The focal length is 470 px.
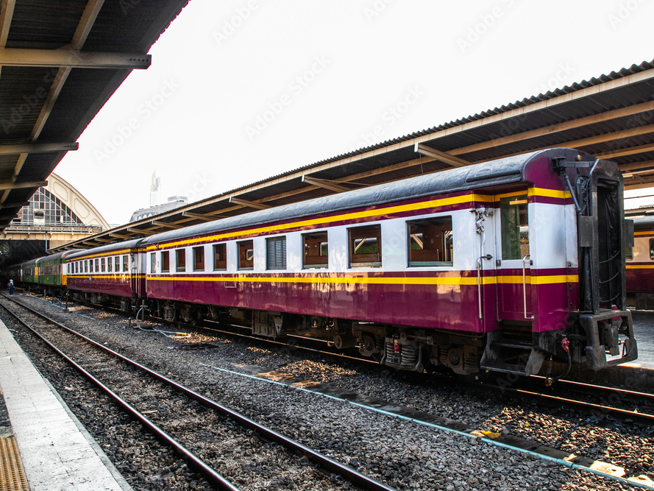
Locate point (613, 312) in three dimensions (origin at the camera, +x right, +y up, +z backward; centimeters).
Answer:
(366, -86, -600)

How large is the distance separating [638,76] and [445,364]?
212 inches

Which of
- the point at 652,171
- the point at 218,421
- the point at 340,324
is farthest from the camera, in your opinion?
the point at 652,171

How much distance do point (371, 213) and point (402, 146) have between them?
386 cm

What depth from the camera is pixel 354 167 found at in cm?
1289

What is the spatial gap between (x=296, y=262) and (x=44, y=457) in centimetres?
537

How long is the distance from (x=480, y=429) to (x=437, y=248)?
2429 mm

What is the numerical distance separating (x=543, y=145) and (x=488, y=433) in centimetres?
731

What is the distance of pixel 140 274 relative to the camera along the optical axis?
17754mm

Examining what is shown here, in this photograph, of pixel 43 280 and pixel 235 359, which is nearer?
pixel 235 359

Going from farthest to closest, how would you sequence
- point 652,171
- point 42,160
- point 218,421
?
point 42,160, point 652,171, point 218,421

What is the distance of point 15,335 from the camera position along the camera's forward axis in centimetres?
1495

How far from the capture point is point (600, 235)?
21.7ft

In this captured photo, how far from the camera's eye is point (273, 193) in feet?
56.1

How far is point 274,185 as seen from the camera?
14997mm

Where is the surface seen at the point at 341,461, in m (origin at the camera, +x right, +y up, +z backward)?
(0.15, -2.17, -4.73)

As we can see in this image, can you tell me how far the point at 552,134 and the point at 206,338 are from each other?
991cm

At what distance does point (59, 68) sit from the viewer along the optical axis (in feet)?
25.8

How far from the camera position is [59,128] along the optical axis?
11398 mm

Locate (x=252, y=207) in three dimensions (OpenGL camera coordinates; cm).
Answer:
(-303, 153, -1921)

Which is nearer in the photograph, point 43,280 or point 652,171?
point 652,171

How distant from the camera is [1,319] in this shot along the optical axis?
19612mm

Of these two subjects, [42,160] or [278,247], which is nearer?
[278,247]
